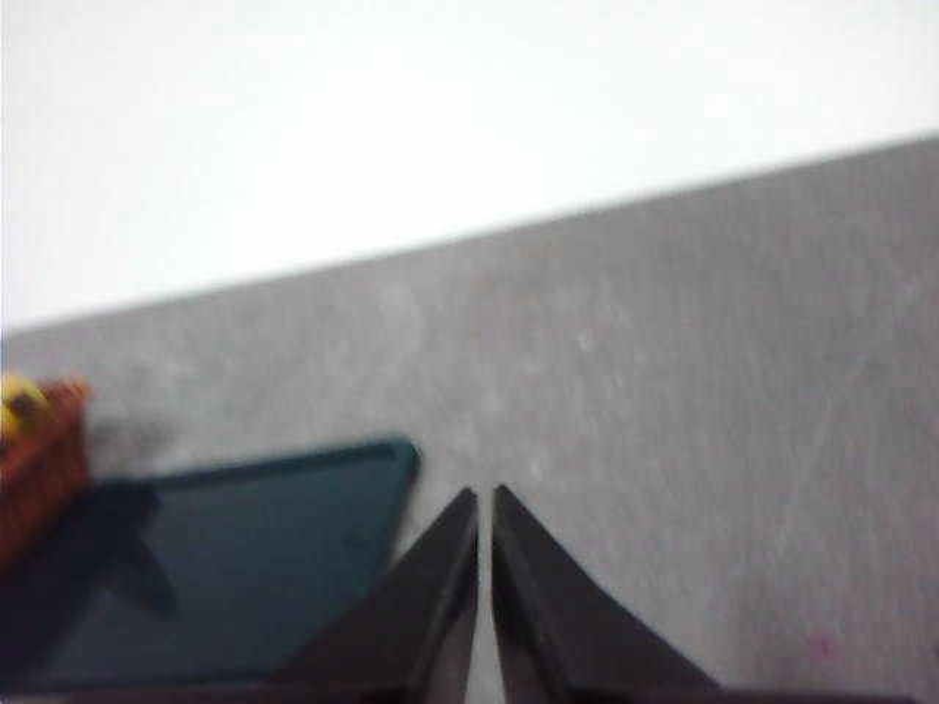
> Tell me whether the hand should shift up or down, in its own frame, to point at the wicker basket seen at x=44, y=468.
down
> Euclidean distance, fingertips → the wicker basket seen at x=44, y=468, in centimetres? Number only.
44.8
